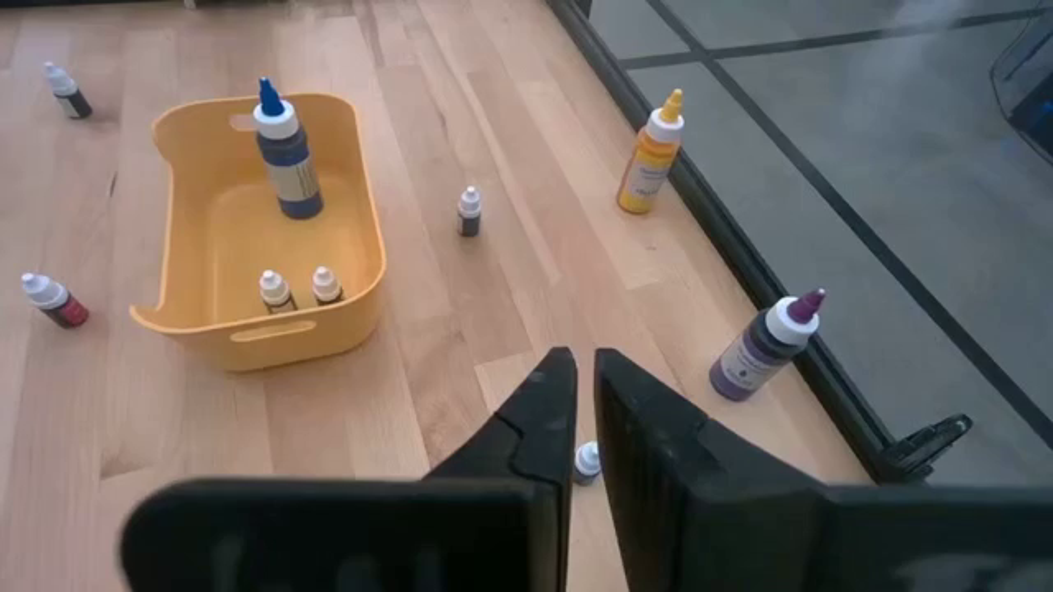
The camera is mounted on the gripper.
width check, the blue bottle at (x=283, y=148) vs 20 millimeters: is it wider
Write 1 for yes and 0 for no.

1

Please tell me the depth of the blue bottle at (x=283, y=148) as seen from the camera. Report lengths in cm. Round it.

38

